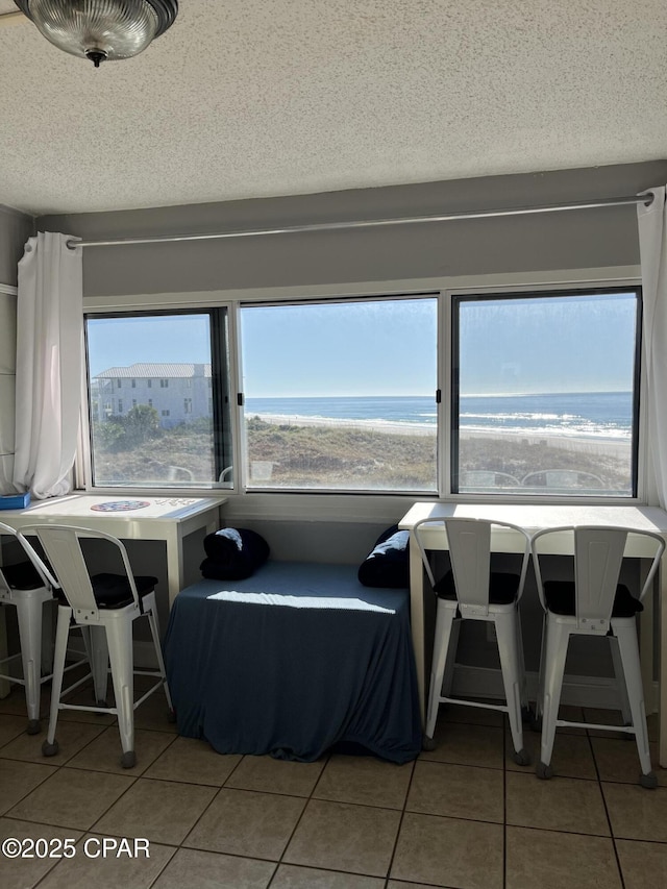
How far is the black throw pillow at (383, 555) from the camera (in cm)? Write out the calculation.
Opposite edges: (393, 525), (393, 589)
True size ≈ 28.4 cm
Apparent size = 589 − 525 = 64 px
Focal length ≈ 680 px
Depth = focal length × true size ÷ apparent size = 680 × 28.4 ÷ 64 = 301.8 cm
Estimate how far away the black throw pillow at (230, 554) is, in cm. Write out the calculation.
Opposite edges: (204, 551), (270, 551)
True size ≈ 31.4 cm
Apparent size = 270 − 204 = 66 px
Depth = focal length × true size ÷ apparent size = 680 × 31.4 ÷ 66 = 323.5 cm
